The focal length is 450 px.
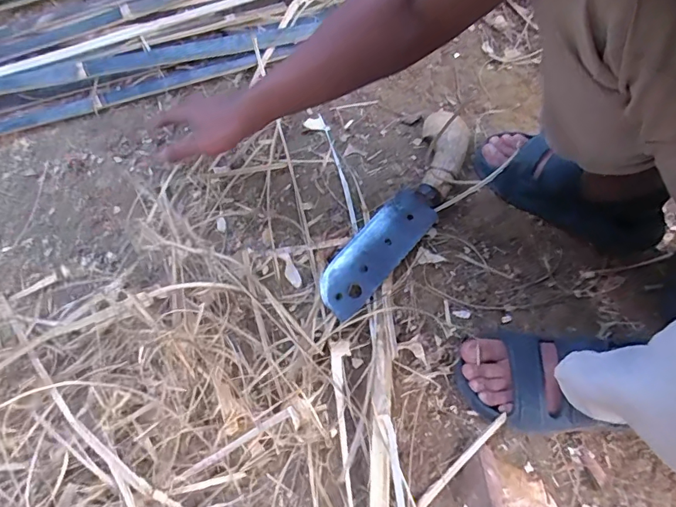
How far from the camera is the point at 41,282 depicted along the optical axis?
62.7 centimetres

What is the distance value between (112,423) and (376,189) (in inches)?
18.21

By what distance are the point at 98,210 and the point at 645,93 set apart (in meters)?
0.68

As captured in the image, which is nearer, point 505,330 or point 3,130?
point 505,330

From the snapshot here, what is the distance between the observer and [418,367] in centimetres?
58.4

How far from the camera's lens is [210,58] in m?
0.78

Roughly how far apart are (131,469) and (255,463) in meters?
0.14

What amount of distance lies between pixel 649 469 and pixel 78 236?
80.5 centimetres

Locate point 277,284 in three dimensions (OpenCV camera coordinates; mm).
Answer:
(-84, 43, 636)

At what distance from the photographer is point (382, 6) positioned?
16.57 inches

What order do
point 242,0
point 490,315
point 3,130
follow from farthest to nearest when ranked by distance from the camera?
point 242,0, point 3,130, point 490,315

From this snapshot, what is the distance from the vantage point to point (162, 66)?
77.7 centimetres

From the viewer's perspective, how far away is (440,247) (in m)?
0.65

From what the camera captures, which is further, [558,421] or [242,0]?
[242,0]

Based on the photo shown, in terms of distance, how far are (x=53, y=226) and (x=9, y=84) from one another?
28.5 centimetres

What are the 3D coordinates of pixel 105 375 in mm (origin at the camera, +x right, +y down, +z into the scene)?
(-274, 144, 534)

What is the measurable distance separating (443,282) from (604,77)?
350 mm

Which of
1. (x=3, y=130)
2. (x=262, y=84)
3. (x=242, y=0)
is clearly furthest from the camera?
(x=242, y=0)

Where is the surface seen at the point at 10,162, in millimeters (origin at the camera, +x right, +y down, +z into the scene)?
(-514, -143, 712)

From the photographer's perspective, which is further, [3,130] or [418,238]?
[3,130]

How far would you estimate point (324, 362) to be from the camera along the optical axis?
1.852 ft

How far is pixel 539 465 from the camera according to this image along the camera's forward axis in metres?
0.54

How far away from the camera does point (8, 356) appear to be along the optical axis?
0.55 m
